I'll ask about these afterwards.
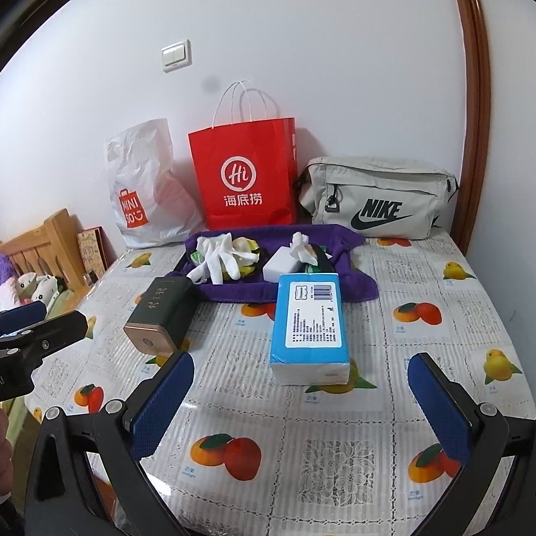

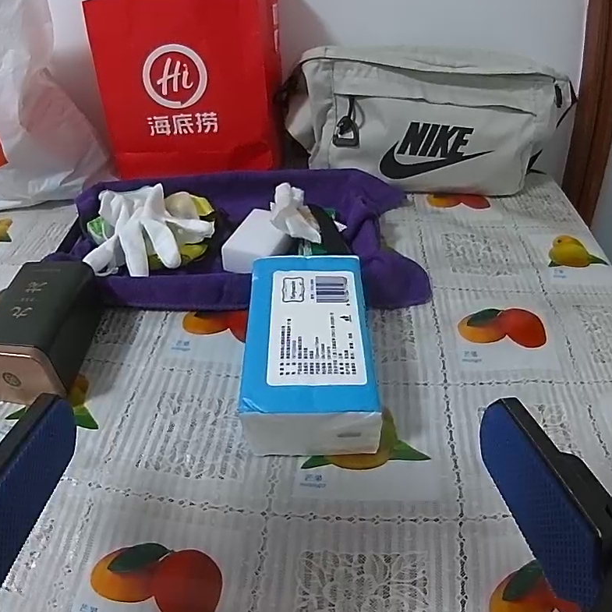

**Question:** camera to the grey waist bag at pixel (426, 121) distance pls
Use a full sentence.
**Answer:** The camera depth at the grey waist bag at pixel (426, 121) is 54.2 centimetres.

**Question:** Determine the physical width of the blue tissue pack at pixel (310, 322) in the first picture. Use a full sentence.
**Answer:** The real width of the blue tissue pack at pixel (310, 322) in the first picture is roughly 8.7 centimetres.

